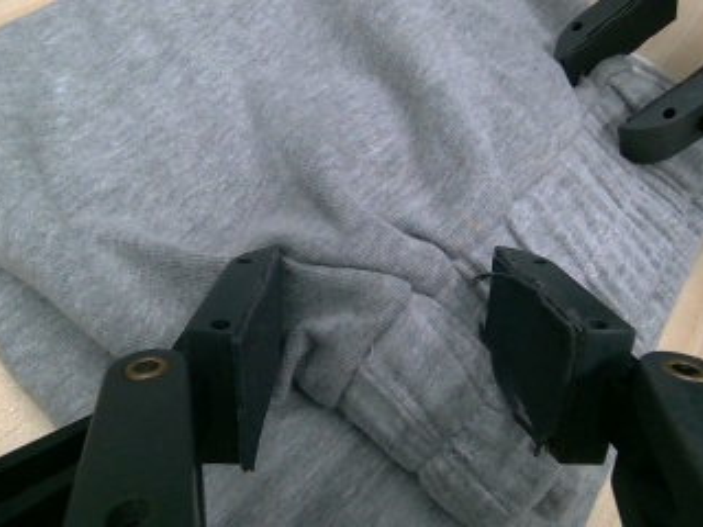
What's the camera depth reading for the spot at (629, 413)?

2.5 inches.

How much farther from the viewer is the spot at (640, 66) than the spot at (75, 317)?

2.8 inches.

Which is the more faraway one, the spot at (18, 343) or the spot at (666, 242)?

The spot at (666, 242).

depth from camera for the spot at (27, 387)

3.9 inches.

